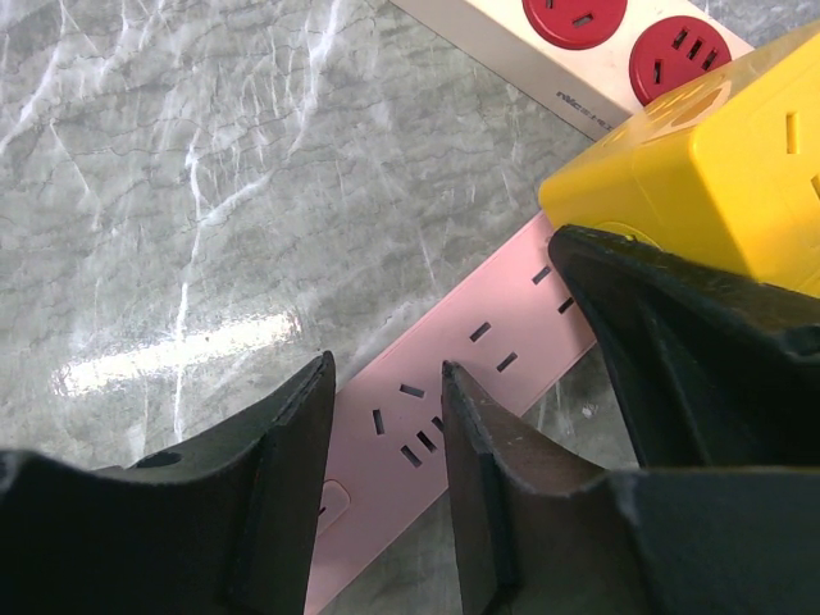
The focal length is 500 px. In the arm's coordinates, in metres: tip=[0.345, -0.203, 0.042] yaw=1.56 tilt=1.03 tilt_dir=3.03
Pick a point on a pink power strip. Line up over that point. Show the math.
Pink power strip: at (510, 323)
Spot straight below the gripper: (386, 370)
Error right in the image ≈ 0.038 m
Error up in the image ≈ 0.014 m
Image right, in the arm's axes = (cos(yaw), sin(yaw)) = (cos(1.56), sin(1.56)) = (0.011, 1.000)
Image up, in the arm's axes = (-sin(yaw), cos(yaw)) = (-1.000, 0.011)
Move = error right * image right + error up * image up = 0.038 * (0.011, 1.000) + 0.014 * (-1.000, 0.011) = (-0.014, 0.038) m
New position = tip + move = (0.345, -0.203) + (-0.014, 0.038) = (0.331, -0.165) m
Distance to move = sqrt((-0.014)^2 + 0.038^2) = 0.040 m
Lined up before the move (within 0.02 m)? 0.040 >= 0.02, so no
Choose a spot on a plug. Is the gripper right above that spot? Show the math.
Plug: at (682, 48)
Spot straight below the gripper: (386, 370)
Error right in the image ≈ 0.100 m
Error up in the image ≈ 0.111 m
Image right, in the arm's axes = (cos(yaw), sin(yaw)) = (cos(1.56), sin(1.56)) = (0.011, 1.000)
Image up, in the arm's axes = (-sin(yaw), cos(yaw)) = (-1.000, 0.011)
Move = error right * image right + error up * image up = 0.100 * (0.011, 1.000) + 0.111 * (-1.000, 0.011) = (-0.110, 0.101) m
New position = tip + move = (0.345, -0.203) + (-0.110, 0.101) = (0.235, -0.102) m
Distance to move = sqrt((-0.110)^2 + 0.101^2) = 0.149 m
Lined up (within 0.02 m)? 0.149 >= 0.02, so no
